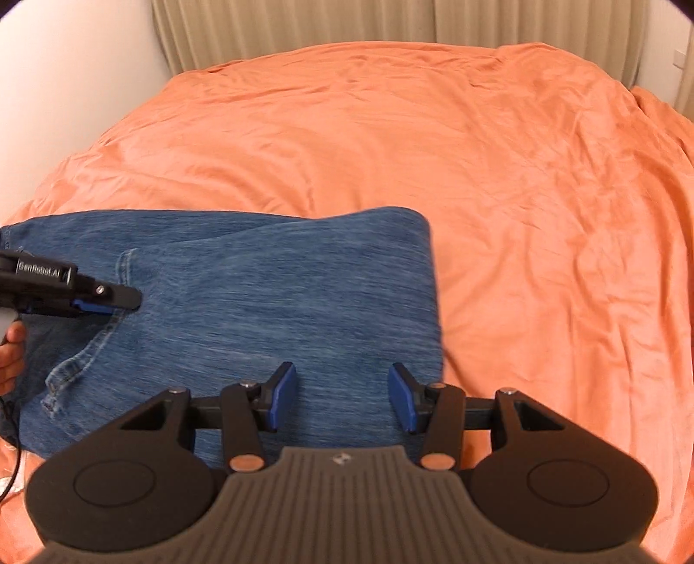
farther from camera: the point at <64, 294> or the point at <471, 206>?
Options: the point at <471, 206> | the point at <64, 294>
the point at <471, 206>
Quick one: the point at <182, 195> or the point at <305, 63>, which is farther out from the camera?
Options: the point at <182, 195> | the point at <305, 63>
the point at <305, 63>
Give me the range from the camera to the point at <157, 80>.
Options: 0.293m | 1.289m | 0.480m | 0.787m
1.289m
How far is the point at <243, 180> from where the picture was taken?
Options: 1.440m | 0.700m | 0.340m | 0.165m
0.340m
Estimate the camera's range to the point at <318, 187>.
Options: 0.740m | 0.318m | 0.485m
0.318m
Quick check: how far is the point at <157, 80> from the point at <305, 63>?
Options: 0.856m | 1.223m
1.223m
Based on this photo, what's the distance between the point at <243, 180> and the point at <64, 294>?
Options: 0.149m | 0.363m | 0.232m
0.232m
